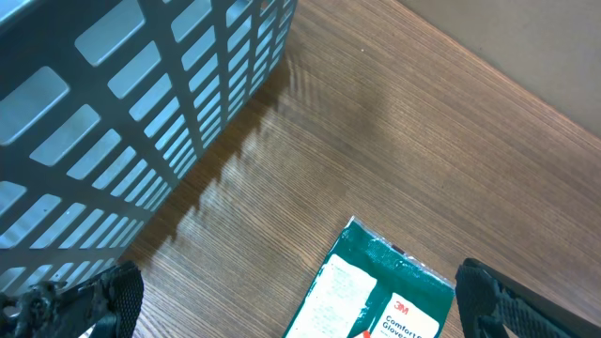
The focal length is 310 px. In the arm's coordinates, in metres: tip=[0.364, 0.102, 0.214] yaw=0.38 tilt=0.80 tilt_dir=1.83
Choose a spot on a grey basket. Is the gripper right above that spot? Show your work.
Grey basket: pixel (132, 74)
Going straight down, the gripper lands at: (271, 275)
Error right in the picture ~ -0.070 m
Error up in the picture ~ 0.079 m
Picture right, in the arm's axes = (cos(yaw), sin(yaw)) = (cos(0.38), sin(0.38)) = (0.929, 0.371)
Picture up, in the arm's axes = (-sin(yaw), cos(yaw)) = (-0.371, 0.929)
Move = error right * picture right + error up * picture up = -0.070 * (0.929, 0.371) + 0.079 * (-0.371, 0.929) = (-0.094, 0.047) m
Target = tip + move = (0.364, 0.102) + (-0.094, 0.047) = (0.270, 0.149) m
Length of the move = sqrt((-0.094)**2 + 0.047**2) = 0.105 m
Lined up (within 0.02 m)? 0.105 >= 0.02, so no
